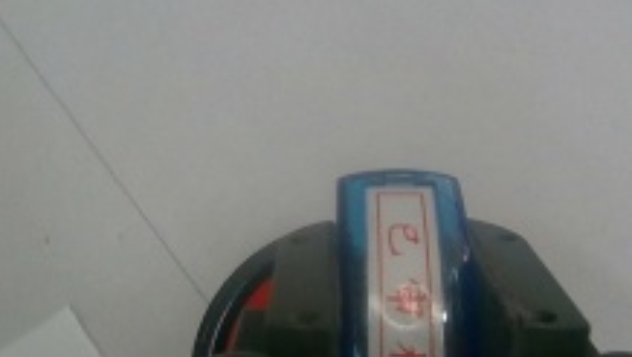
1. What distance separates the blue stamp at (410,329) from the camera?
Approx. 8.6cm.
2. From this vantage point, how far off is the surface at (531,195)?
Approx. 16.3cm.
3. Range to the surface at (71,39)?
Approx. 19.0cm.
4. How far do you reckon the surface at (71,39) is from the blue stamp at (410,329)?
Approx. 14.7cm.
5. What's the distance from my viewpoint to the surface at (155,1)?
Approx. 19.5cm.
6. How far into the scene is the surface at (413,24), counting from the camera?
Approx. 18.8cm.
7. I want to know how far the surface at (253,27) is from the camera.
Approx. 19.0cm.
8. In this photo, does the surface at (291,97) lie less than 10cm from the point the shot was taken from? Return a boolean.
False
